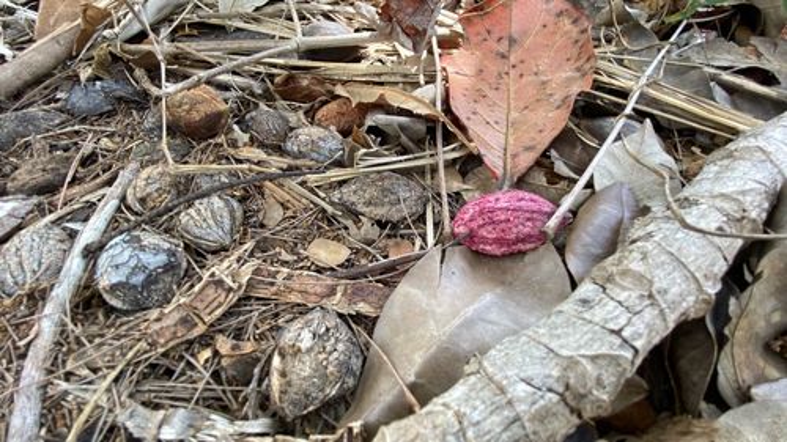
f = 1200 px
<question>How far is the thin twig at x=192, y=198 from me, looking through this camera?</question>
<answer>About 50.0 cm.</answer>
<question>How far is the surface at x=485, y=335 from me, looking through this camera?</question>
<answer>About 45.7 cm.</answer>
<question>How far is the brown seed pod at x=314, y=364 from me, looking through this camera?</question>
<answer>About 44.8 cm.</answer>
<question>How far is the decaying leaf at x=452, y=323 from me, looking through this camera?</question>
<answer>About 46.1 cm.</answer>
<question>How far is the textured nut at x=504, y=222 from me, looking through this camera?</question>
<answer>About 47.9 cm.</answer>
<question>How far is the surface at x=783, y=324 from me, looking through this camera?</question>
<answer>About 46.1 cm.</answer>
